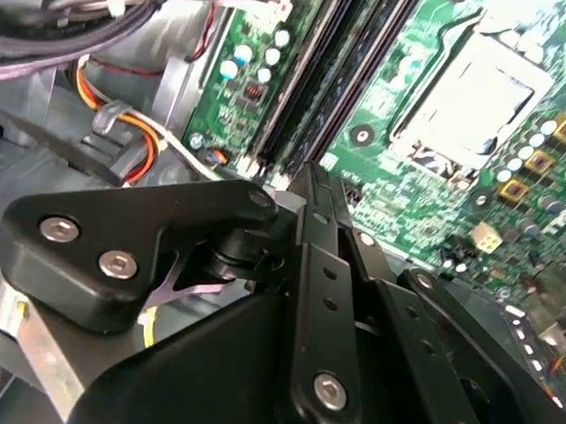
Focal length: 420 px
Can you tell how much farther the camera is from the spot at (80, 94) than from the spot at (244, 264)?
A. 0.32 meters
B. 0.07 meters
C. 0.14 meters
B. 0.07 meters
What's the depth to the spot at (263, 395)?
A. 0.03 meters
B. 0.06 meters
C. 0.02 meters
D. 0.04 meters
B. 0.06 meters
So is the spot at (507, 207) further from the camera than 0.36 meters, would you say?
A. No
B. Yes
A. No
